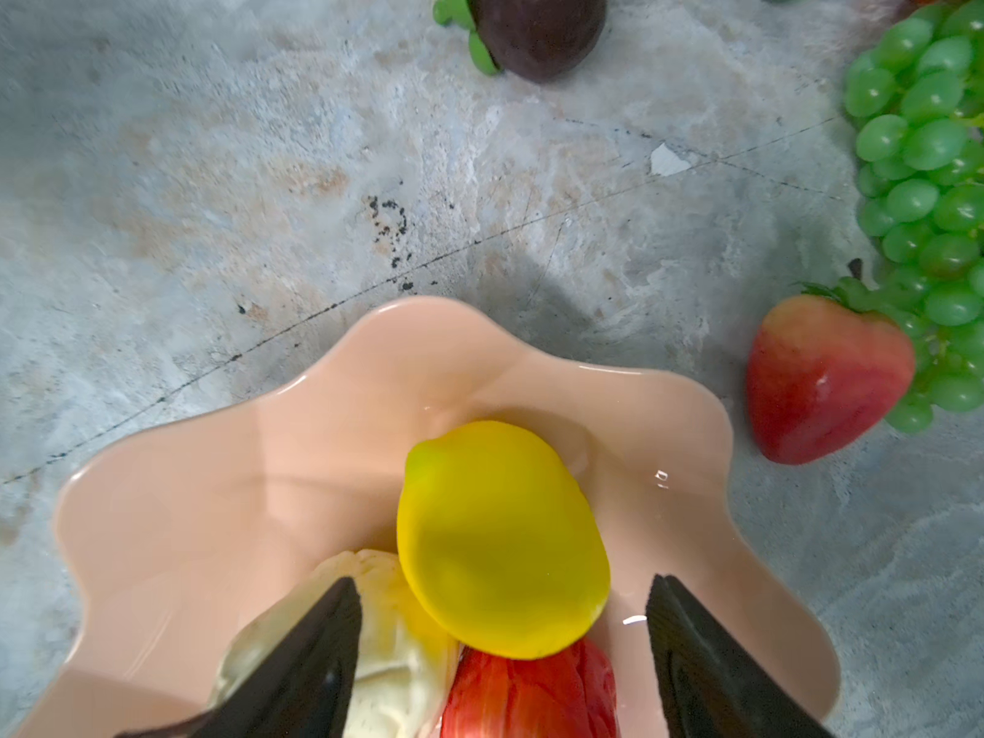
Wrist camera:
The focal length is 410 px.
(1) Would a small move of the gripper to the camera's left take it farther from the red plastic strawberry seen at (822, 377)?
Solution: yes
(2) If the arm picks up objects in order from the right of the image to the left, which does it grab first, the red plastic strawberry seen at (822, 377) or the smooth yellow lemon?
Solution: the red plastic strawberry
